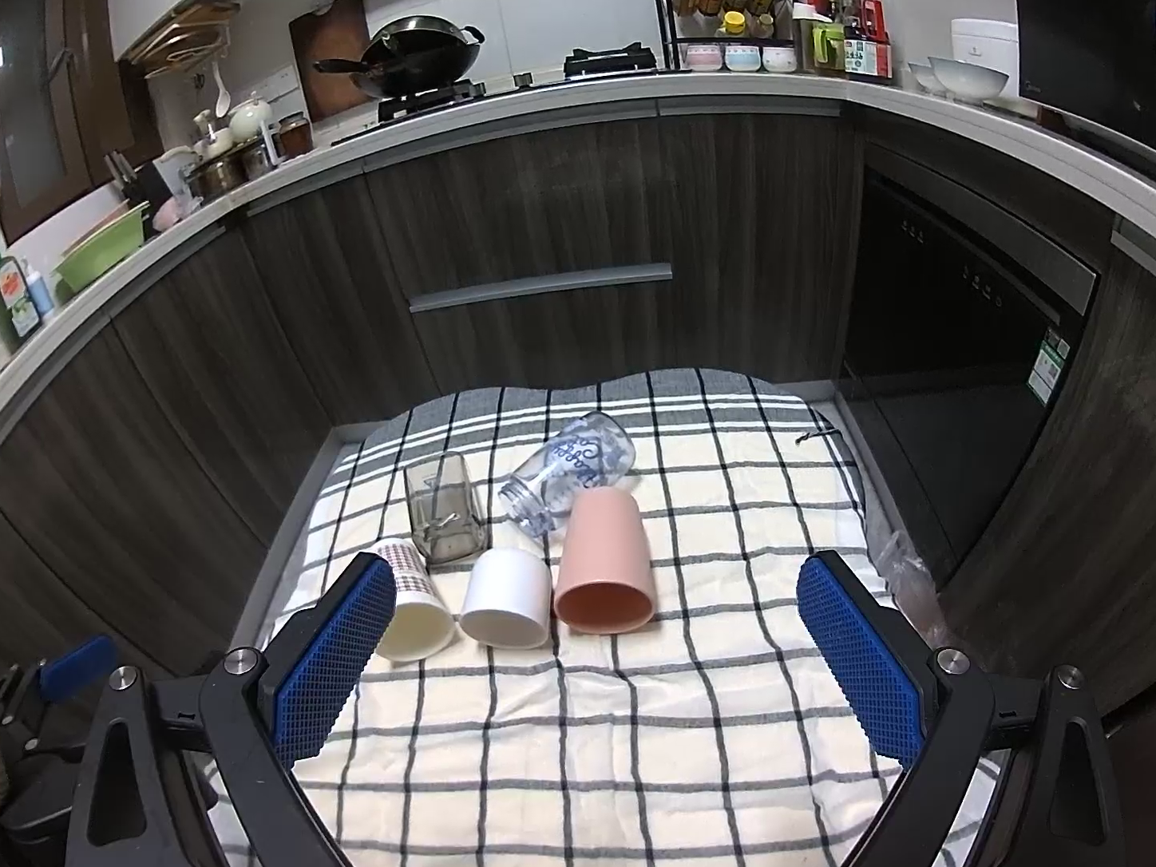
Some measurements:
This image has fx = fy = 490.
Judging by the image, how wide do you think the pink cup @ (603, 597) is (centimeters)? Reply in plain English.
Just about 6.6cm.

The length of the pink cup @ (603, 597) is what (centimeters)? Reply in plain English.
12.1cm.

Between the plaid cloth @ (697, 755) and the pink cup @ (603, 597), which is nearer the lens? Reply in plain English.
The plaid cloth is closer to the camera.

Could you estimate how far the white cup @ (510, 586) is from the camera (centimeters)? Reply in plain English.
Estimated at 34.0cm.

